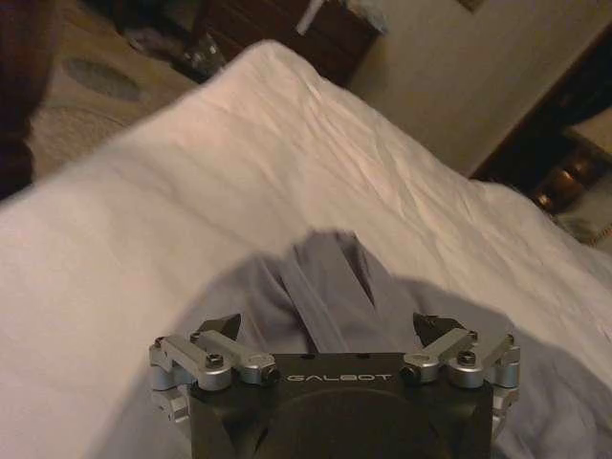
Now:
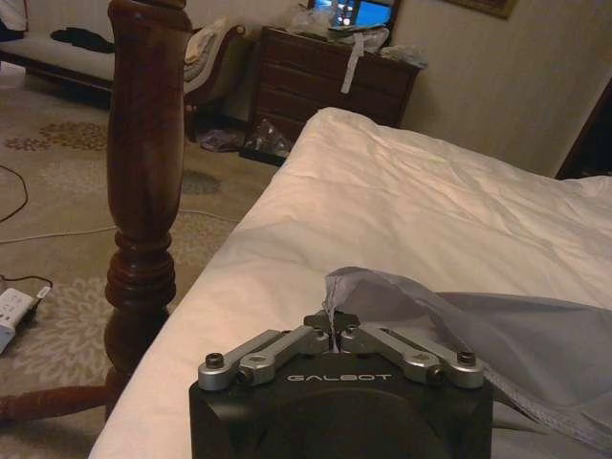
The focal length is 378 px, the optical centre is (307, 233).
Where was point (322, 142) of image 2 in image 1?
[251, 76]
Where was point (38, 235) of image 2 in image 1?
out of view
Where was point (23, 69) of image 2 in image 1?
out of view
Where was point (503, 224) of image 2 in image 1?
[400, 206]
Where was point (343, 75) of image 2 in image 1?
[302, 13]
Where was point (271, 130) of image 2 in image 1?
[213, 49]
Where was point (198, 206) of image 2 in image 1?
[109, 109]
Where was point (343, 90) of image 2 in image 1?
[298, 29]
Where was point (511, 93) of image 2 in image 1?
[455, 86]
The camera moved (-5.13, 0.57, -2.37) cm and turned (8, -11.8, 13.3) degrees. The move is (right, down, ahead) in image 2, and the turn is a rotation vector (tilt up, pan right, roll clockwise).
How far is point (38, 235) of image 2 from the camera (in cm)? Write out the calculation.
In image 1: out of view, so can't triangulate
Estimated depth ≈ 138.2 cm
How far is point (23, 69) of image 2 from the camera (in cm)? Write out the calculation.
In image 1: out of view, so can't triangulate
Estimated depth ≈ 329.4 cm
